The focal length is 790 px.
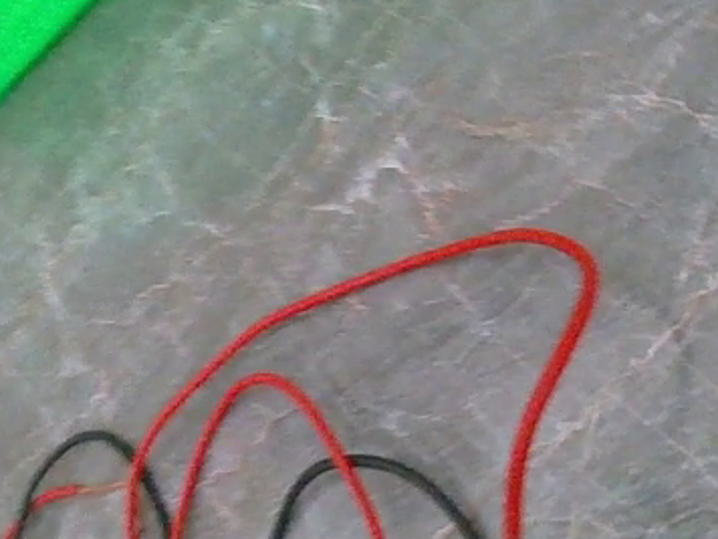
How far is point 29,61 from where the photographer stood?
32.8cm

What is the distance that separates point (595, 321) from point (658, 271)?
18 millimetres

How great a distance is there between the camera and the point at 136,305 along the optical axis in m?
0.273

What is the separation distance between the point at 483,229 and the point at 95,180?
0.166 m

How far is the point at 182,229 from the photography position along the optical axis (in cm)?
26.7

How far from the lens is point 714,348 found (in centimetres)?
16.3

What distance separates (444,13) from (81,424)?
185 mm

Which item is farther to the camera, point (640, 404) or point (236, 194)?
point (236, 194)

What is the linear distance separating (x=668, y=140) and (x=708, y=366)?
52 mm

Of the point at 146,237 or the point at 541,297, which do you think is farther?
the point at 146,237

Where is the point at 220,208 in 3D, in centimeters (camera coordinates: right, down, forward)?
(-4.5, -1.9, 25.8)

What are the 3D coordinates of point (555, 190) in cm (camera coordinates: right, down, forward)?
(4.8, -1.9, 19.1)

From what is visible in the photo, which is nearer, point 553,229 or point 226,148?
point 553,229

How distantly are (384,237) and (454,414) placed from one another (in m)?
0.053

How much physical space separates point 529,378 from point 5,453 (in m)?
0.218

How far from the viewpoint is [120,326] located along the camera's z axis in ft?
0.906

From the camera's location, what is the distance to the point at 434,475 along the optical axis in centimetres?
19.4

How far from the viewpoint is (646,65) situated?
18.5 centimetres

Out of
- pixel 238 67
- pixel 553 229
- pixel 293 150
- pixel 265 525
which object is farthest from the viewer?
pixel 238 67

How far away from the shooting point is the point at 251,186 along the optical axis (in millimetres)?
252

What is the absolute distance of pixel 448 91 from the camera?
0.706 feet

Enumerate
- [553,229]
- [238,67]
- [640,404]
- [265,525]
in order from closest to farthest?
[640,404] < [553,229] < [265,525] < [238,67]

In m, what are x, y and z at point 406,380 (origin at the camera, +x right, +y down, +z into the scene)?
(0.012, 0.029, 0.205)
